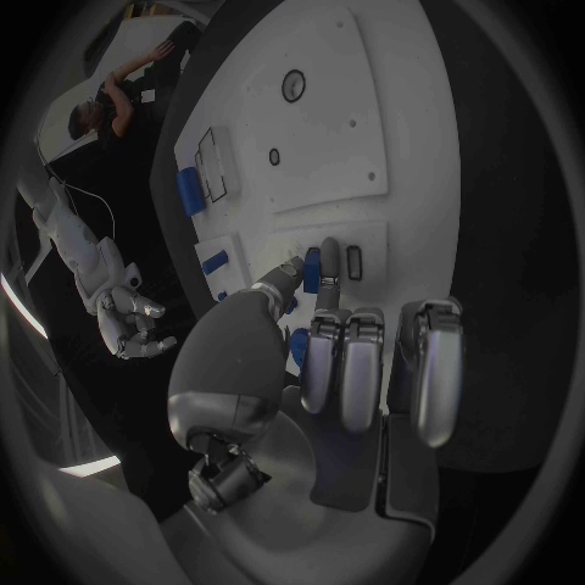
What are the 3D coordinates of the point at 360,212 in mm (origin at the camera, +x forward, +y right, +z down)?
(116, 49, -49)

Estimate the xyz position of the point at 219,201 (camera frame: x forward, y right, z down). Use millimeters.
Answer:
(196, -101, -98)

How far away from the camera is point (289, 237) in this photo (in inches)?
6.09

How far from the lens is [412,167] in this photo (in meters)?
0.08

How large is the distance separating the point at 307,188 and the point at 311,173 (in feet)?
0.03

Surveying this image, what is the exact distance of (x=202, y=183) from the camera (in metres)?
0.18

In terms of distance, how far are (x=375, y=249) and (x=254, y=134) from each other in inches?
5.41

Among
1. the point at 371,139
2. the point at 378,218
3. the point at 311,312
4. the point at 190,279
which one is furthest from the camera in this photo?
the point at 190,279

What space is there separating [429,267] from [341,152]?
0.299 ft

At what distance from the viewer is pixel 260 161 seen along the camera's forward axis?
0.453 feet

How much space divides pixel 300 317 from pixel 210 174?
0.18 m

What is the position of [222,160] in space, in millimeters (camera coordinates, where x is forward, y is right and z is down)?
(148, -79, -116)

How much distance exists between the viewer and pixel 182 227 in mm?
298

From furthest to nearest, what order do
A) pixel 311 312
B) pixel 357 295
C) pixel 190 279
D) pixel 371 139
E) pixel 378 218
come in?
pixel 190 279, pixel 311 312, pixel 357 295, pixel 378 218, pixel 371 139

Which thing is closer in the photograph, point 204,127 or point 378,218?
point 378,218

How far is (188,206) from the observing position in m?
0.20

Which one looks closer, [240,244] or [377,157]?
[377,157]

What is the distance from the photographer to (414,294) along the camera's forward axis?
0.11m

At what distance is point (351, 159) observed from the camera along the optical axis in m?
0.10

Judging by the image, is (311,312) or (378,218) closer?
(378,218)

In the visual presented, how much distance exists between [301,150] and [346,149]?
1.42 inches

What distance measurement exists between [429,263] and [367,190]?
6.2cm

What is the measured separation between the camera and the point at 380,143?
0.08m
